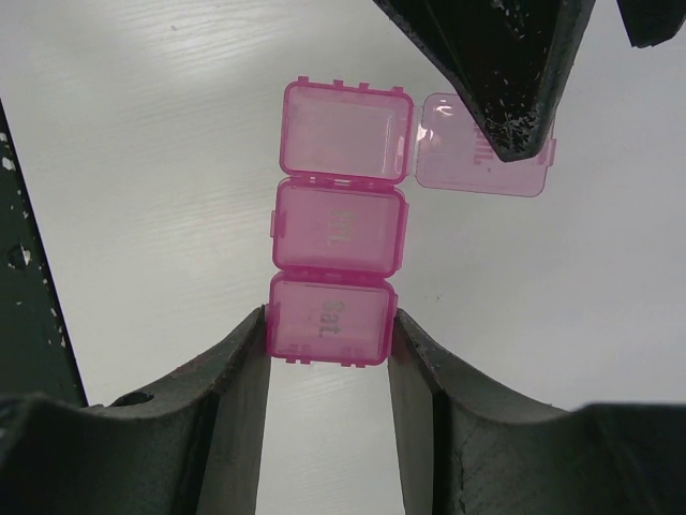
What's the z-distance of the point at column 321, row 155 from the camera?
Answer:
12.3 cm
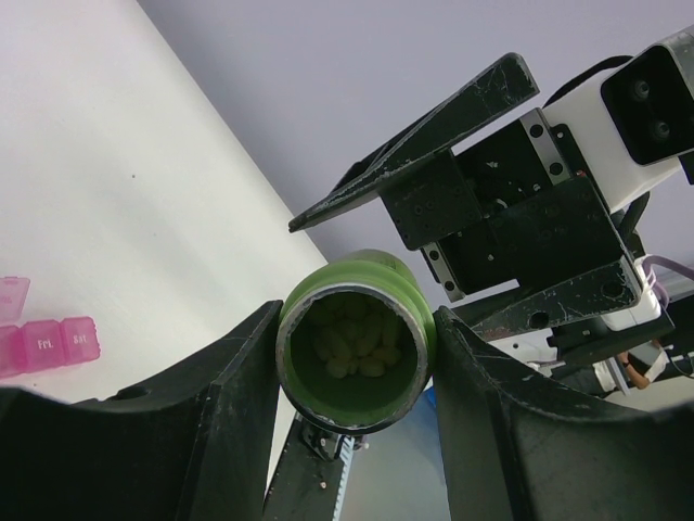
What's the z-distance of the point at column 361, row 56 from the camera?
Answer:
68.2 cm
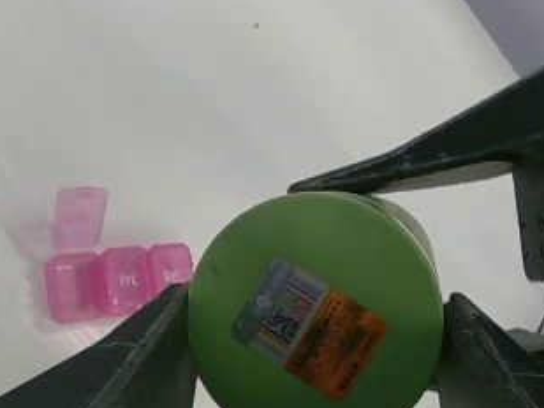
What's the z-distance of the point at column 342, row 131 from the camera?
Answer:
56.0 cm
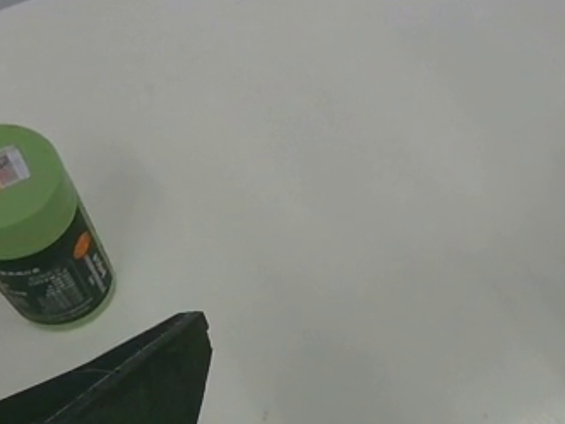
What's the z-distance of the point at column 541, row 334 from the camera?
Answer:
35.4 cm
